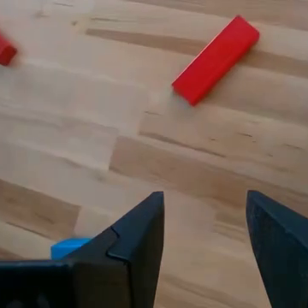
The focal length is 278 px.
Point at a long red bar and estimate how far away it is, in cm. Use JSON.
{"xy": [216, 58], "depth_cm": 26.0}
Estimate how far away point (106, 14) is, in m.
0.30
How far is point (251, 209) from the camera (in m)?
0.10
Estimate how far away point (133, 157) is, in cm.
28.4
